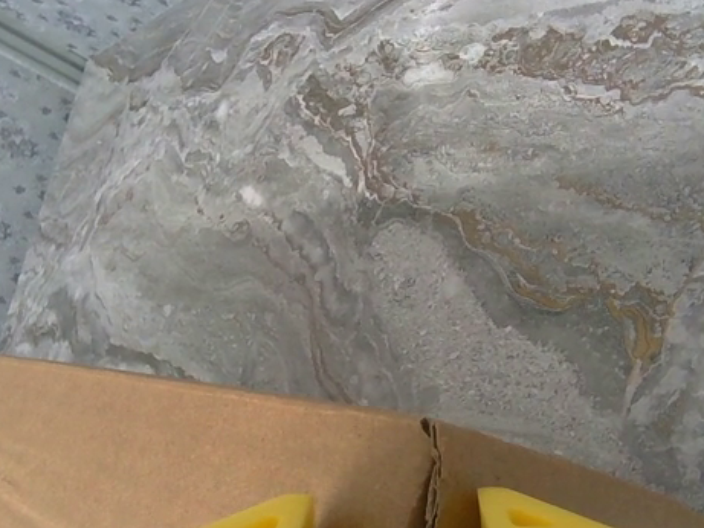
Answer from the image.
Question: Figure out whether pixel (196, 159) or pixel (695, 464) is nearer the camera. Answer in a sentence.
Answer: Comparing how far pixel (695, 464) and pixel (196, 159) are from the camera, the nearer is pixel (695, 464).

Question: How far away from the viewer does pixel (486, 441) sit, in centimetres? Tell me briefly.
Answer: Pixel (486, 441) sits 9.9 centimeters from the camera.

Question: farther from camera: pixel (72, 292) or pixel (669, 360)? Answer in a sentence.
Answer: In terms of distance to the camera, between pixel (72, 292) and pixel (669, 360) the larger belongs to pixel (72, 292).

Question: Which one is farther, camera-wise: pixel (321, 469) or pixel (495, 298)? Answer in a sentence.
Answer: Of pixel (321, 469) and pixel (495, 298), the more distant from the viewpoint is pixel (495, 298).

